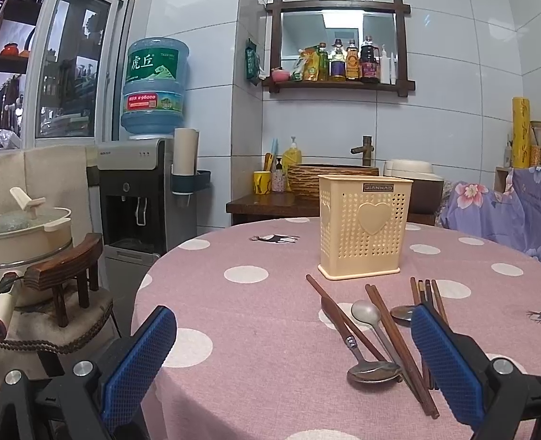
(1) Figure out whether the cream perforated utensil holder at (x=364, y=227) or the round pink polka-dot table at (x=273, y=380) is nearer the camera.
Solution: The round pink polka-dot table
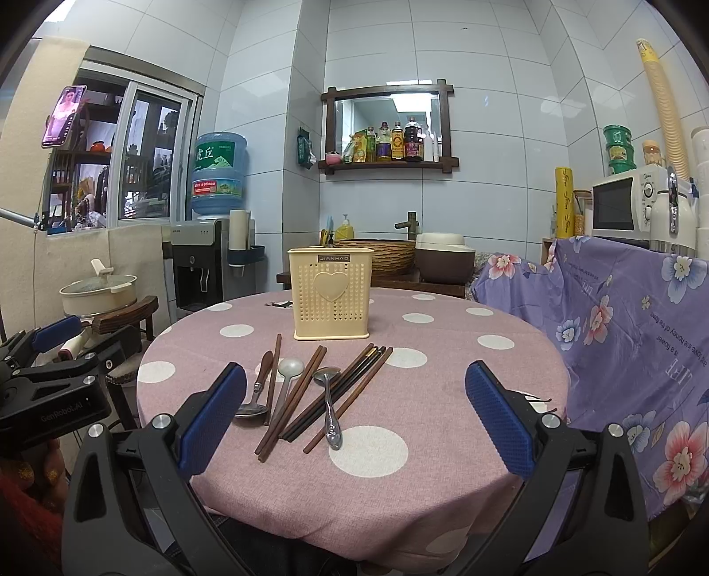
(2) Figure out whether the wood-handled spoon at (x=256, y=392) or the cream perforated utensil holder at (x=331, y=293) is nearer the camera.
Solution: The wood-handled spoon
